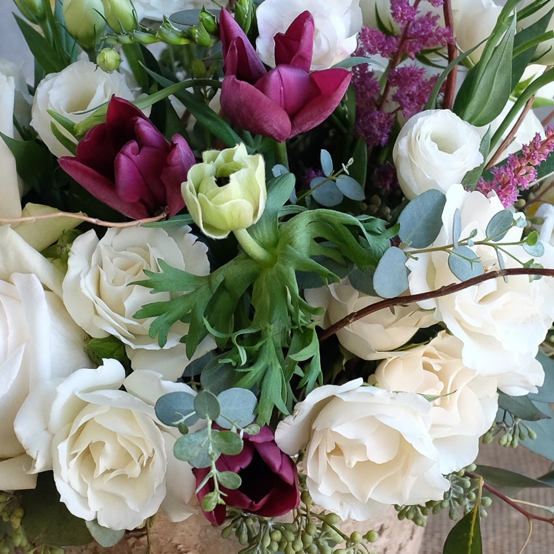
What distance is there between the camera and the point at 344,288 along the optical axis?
0.57m

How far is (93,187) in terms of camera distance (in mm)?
530

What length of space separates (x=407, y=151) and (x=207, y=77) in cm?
11

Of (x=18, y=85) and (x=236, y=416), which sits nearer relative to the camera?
(x=236, y=416)

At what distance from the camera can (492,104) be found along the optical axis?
586 mm

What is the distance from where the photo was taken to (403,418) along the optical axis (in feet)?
1.79

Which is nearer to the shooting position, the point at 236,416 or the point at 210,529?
the point at 236,416

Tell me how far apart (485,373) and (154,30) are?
24 cm

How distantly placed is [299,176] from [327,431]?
0.14 meters

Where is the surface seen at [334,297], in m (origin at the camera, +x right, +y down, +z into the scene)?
(0.03, 0.01, 0.58)

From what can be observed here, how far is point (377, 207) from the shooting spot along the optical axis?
0.59m

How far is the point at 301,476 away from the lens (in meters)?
0.59

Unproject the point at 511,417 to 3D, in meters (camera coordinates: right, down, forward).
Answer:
(0.12, 0.07, 0.65)

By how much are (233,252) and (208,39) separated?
0.10 meters

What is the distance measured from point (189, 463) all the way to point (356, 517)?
9 cm

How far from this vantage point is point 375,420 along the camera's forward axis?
551 mm

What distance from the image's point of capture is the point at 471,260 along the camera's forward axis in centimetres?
52

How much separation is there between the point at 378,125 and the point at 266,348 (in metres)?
0.12

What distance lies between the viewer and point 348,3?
58cm

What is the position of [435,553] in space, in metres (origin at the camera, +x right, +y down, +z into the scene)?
(0.12, 0.21, 0.95)
